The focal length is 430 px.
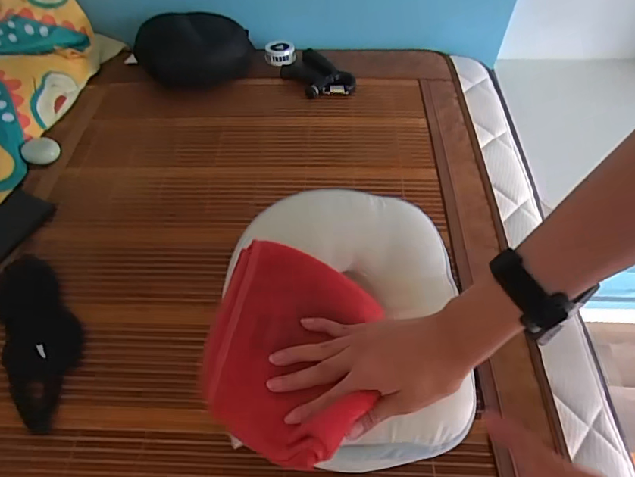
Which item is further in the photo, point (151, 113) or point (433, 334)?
point (151, 113)

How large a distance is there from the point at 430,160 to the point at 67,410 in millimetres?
596

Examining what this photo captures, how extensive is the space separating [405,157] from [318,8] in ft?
1.09

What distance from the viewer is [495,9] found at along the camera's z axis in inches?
33.67

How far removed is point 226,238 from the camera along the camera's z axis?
0.62m

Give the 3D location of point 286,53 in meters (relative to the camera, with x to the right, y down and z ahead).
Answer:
(-0.064, -0.376, 0.871)

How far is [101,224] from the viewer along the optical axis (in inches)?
25.15

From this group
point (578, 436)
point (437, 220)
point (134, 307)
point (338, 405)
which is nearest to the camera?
point (338, 405)

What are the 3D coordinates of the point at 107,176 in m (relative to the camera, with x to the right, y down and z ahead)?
(-0.340, -0.100, 0.691)

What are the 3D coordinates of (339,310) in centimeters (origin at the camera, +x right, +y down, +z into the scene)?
(2.1, 6.9, 41.4)

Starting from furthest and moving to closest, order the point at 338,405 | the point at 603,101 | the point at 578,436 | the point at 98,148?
the point at 603,101, the point at 98,148, the point at 578,436, the point at 338,405

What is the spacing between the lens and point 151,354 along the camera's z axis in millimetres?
513

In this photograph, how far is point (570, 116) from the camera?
1.03 meters

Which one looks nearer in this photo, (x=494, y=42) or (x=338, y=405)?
(x=338, y=405)

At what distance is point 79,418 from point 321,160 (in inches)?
19.06

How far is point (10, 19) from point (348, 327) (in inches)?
33.88

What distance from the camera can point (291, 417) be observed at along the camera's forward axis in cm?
37.6

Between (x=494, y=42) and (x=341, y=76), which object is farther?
(x=494, y=42)

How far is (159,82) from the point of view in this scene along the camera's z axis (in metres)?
0.80

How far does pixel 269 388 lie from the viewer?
0.39 m

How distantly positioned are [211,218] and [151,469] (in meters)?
0.33

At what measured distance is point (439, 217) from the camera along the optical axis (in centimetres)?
62.9

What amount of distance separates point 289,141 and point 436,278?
0.37 m
